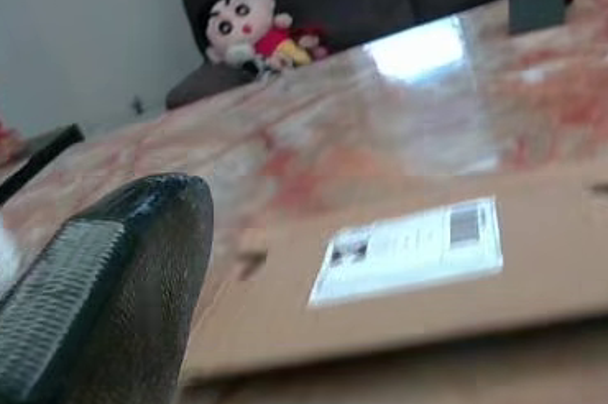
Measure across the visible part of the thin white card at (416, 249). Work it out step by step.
Real size ~ 10.5 cm
Edges: (322, 266), (499, 235)
Size in the image = sqrt((499 - 322)**2 + (266 - 235)**2) = 180 px
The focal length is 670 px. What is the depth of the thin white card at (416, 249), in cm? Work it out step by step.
Depth = focal length * real size / size in the image = 670 * 10.5 / 180 = 39.1 cm
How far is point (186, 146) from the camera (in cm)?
80.7
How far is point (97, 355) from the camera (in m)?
0.06
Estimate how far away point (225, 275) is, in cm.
43.7
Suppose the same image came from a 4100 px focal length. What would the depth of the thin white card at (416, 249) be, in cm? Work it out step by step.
Depth = focal length * real size / size in the image = 4100 * 10.5 / 180 = 239.2 cm
